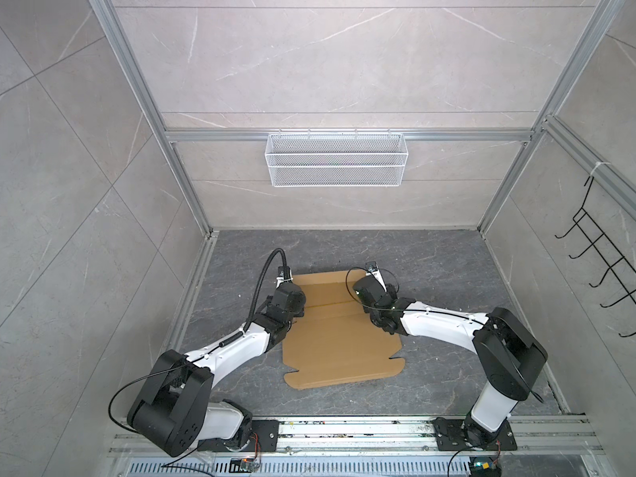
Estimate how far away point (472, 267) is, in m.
1.114
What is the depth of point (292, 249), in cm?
116.5
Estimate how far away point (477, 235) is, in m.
1.264
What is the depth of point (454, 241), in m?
1.199
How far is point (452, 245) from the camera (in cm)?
118.9
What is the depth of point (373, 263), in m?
0.814
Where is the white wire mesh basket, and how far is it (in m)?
(309, 159), 0.919 m
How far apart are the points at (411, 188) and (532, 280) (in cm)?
53.0
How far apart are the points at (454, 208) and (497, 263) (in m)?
0.282
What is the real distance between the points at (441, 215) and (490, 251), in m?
0.257
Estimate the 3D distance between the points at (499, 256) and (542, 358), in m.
0.795
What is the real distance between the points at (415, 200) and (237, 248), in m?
0.746
